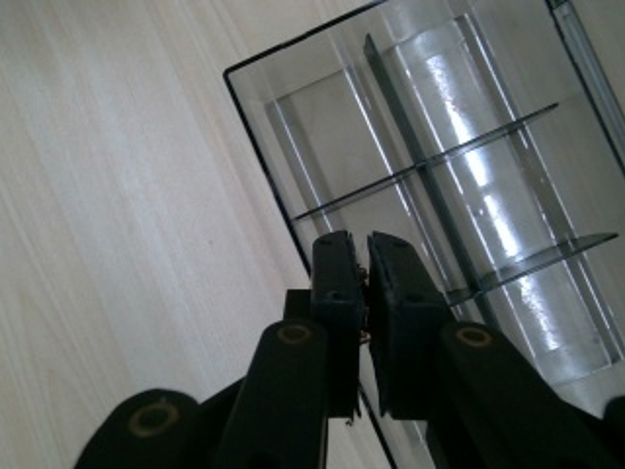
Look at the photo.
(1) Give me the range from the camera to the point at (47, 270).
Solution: It's about 8.5 inches away.
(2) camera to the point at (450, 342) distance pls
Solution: The point at (450, 342) sits about 2.6 inches away.
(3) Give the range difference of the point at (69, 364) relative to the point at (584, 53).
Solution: 1.6 inches farther.
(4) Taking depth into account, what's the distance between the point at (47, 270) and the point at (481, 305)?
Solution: About 8.5 inches, straight-line.
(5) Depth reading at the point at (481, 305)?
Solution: The depth is 7.8 inches.
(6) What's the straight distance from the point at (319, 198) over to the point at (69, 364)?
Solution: approx 6.0 inches
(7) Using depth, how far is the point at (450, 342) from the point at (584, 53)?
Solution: Around 6.7 inches, point to point.
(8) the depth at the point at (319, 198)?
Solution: Estimated at 8.1 inches.
